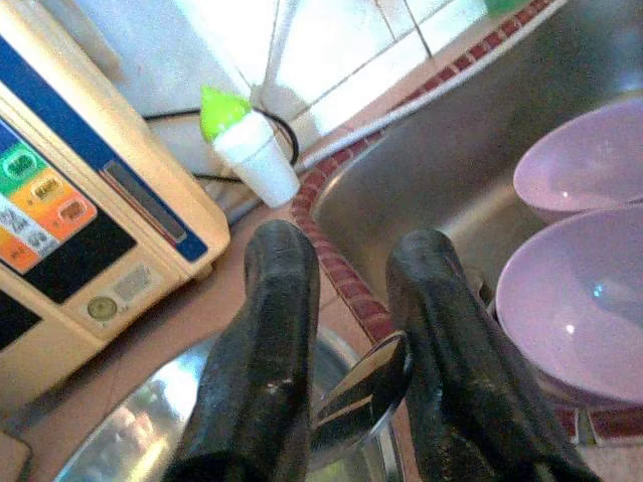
From the viewpoint of this photo, the point at (74, 32) is 0.366 m away.
Of the point at (36, 349) and the point at (506, 200), nearest the camera position is the point at (36, 349).
Out of the point at (611, 124) and the point at (432, 67), the one further from the camera is the point at (432, 67).
The z-distance from the camera to the point at (302, 157) is 0.446 m.
Seen from the camera, the point at (496, 257) lies at a depth of 0.380 m.
